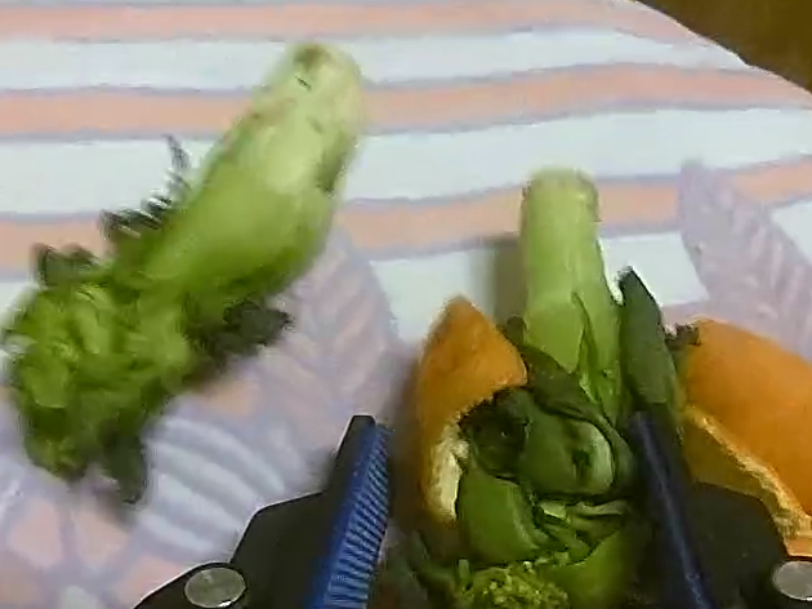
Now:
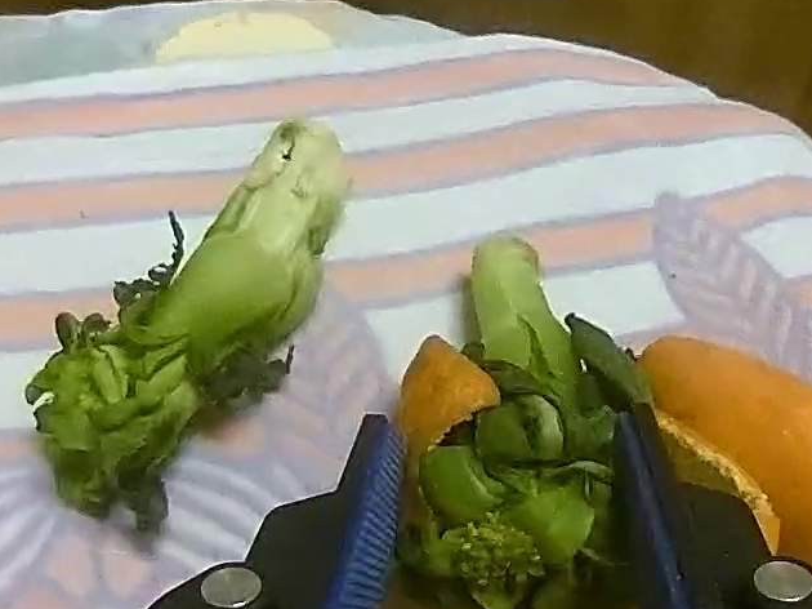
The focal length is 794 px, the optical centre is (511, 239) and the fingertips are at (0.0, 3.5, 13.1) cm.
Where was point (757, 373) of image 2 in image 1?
[796, 372]
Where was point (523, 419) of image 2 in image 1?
[573, 450]
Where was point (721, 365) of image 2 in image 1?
[759, 360]
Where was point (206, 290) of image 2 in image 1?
[208, 232]
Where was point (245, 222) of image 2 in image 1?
[253, 155]
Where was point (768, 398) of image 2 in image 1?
[808, 401]
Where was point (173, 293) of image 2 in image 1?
[171, 234]
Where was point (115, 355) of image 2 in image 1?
[100, 298]
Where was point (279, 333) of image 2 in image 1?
[282, 281]
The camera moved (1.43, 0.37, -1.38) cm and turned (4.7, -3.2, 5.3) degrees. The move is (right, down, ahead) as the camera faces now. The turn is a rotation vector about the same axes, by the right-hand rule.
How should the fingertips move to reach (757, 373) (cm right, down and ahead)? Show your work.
In image 1: (796, 372)
Lens distortion: noticeable, but triangulation still works here
Without the rotation = (796, 372) rotated by (-4.7, 3.2, -5.3) degrees = (867, 414)
Shift in x = 867 - 757 = 110 px
Pixels from centre = 867 - 511 = 356 px
Depth = (focal length × move right - pixels from centre × move ahead) / shift = (794 × 1.43 - 356 × (-1.38)) / 110 = (1135.42 - (-491.28)) / 110 = 1626.7 / 110 = 14.8 cm
Right of the camera ≈ 4.8 cm
Down from the camera ≈ 2.6 cm
Offset = (right, down, depth) - fingertips = (4.8, 2.6, 14.8) - (0.0, 3.5, 13.1) = (4.8, -0.9, 1.7) cm
Between the fingers? no
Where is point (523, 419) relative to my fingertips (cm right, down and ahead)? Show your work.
In image 1: (573, 450)
Lens distortion: small
Without the rotation = (573, 450) rotated by (-4.7, 3.2, -5.3) degrees = (643, 514)
Shift in x = 643 - 523 = 120 px
Pixels from centre = 643 - 511 = 132 px
Depth = (focal length × move right - pixels from centre × move ahead) / shift = (794 × 1.43 - 132 × (-1.38)) / 120 = (1135.42 - (-182.16)) / 120 = 1317.58 / 120 = 11.0 cm
Right of the camera = (x - centre x) × depth / focal length = (523 - 511) × 11.0 / 794 = 0.2 cm
Down from the camera = (y - centre y) × depth / focal length = (419 - 239) × 11.0 / 794 = 2.5 cm
Offset = (right, down, depth) - fingertips = (0.2, 2.5, 11.0) - (0.0, 3.5, 13.1) = (0.2, -1.0, -2.1) cm
Between the fingers? maybe
